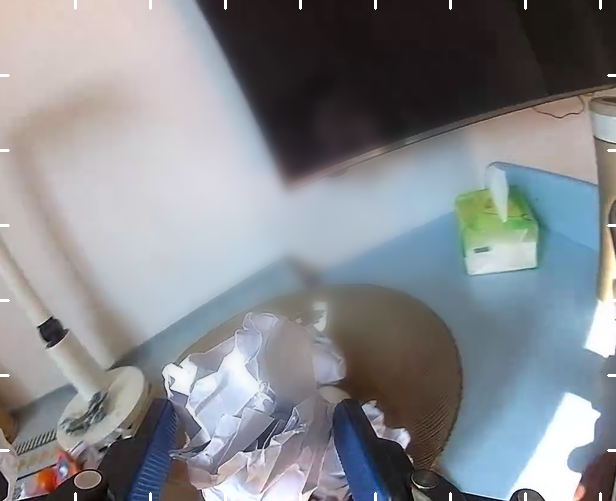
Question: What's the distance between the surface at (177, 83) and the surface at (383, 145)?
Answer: 10.6 in

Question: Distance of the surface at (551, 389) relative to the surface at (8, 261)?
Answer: 23.7 in

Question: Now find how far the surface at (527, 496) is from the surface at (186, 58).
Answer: 20.5 in

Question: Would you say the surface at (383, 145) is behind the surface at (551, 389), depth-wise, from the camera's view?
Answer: yes

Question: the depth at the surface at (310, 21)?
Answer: 14.3 in

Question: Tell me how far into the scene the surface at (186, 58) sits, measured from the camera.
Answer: 16.7 in

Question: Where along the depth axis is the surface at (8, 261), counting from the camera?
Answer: 13.9 in

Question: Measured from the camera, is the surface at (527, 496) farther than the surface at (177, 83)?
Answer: no

